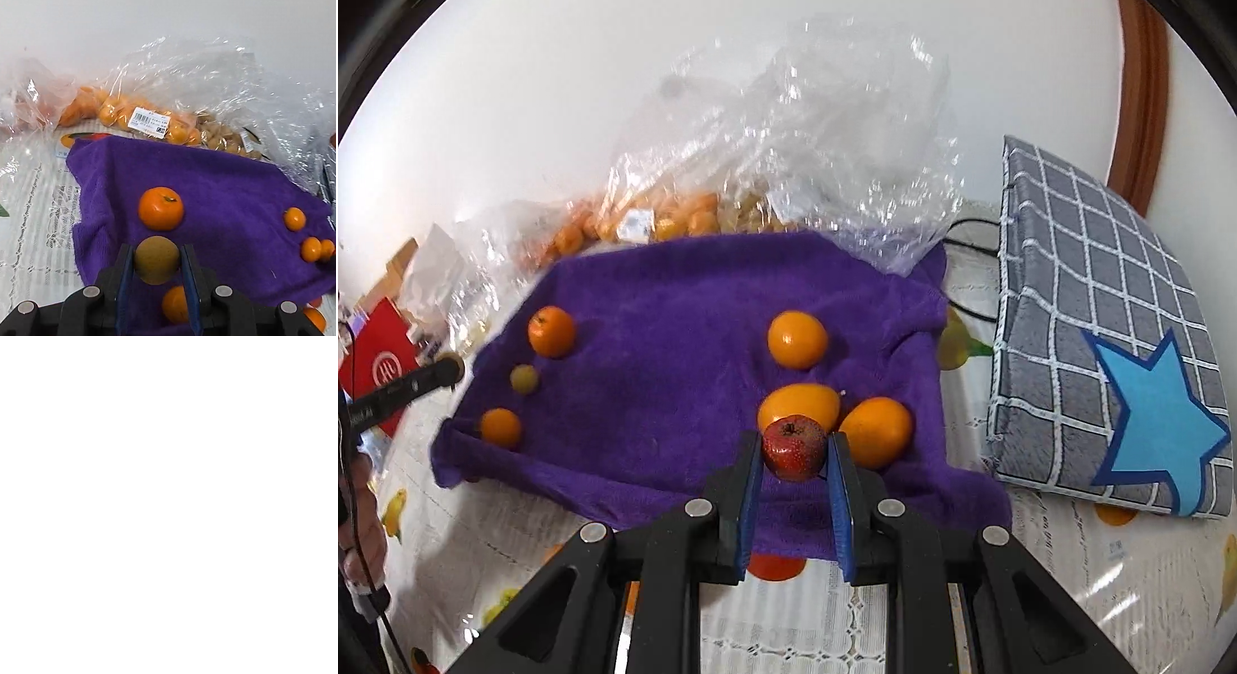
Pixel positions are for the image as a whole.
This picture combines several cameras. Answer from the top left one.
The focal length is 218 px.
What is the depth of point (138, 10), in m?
0.272
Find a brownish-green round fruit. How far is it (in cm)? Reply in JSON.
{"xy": [156, 260], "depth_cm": 11.0}
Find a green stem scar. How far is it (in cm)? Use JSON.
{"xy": [169, 199], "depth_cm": 19.4}
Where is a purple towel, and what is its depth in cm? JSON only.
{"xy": [231, 197], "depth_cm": 27.9}
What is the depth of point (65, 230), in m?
0.186
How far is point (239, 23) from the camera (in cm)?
30.2
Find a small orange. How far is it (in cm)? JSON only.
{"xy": [175, 304], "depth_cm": 13.8}
